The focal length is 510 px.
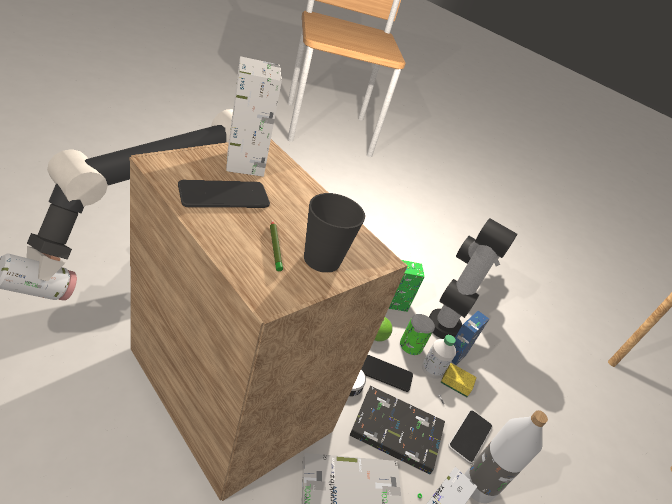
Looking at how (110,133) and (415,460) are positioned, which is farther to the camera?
(110,133)

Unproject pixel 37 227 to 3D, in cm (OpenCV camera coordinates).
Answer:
(-88.1, -7.2, 154.5)

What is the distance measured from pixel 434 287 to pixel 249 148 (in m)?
1.02

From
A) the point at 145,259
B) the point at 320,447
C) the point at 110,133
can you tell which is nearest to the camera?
the point at 145,259

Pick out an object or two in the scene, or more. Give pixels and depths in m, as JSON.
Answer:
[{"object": "phone", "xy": [470, 436], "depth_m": 1.338}, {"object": "bottle", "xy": [506, 456], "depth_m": 1.097}, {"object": "box", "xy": [253, 116], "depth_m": 0.929}]

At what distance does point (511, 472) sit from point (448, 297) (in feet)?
1.79

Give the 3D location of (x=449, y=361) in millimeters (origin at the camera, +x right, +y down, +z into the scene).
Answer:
(323, 310, 1426)

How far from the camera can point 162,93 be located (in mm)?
2365

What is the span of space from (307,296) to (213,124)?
62.0 centimetres

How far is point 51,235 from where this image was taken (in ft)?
3.58

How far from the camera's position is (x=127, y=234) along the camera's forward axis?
161.4 centimetres

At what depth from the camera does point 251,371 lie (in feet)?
2.63

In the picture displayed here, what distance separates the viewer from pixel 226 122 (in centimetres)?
120.2

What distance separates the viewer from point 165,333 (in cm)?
106.4

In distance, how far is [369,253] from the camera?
2.995 feet

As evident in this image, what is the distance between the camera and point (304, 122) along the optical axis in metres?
2.51

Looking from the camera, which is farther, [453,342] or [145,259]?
[453,342]

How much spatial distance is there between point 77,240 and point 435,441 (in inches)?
46.15
